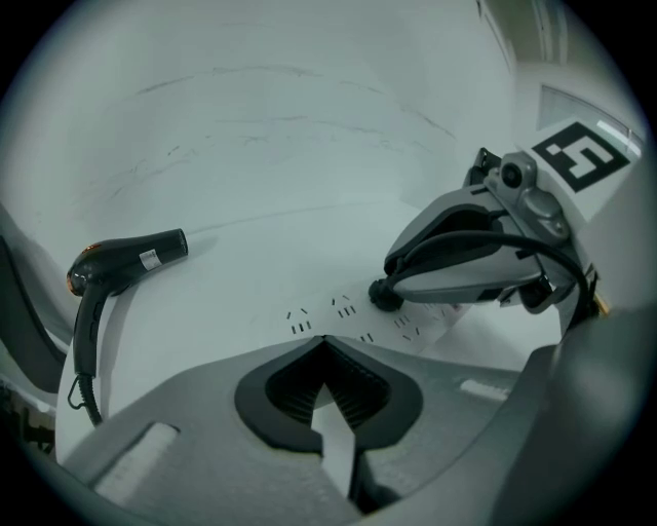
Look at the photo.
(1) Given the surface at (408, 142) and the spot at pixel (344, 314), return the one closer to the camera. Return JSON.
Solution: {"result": "spot at pixel (344, 314)"}
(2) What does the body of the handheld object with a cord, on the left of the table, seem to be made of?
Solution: Plastic
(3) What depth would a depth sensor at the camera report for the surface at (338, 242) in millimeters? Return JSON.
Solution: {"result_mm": 268}
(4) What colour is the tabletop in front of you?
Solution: White
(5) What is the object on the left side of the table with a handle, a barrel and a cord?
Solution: It is a hair dryer.
